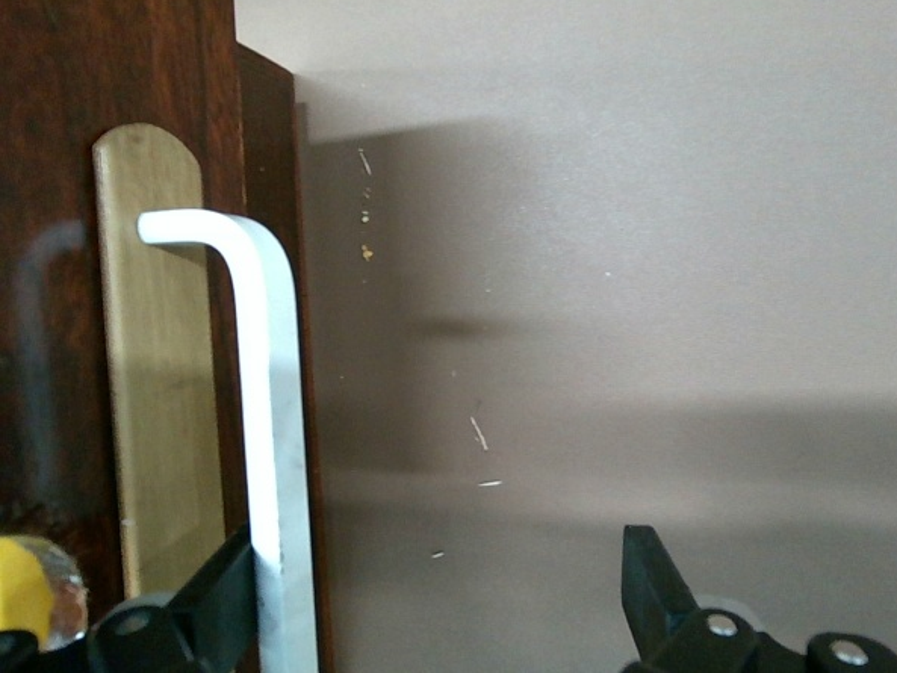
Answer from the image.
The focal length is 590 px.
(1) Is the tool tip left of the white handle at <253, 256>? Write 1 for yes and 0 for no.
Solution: 0
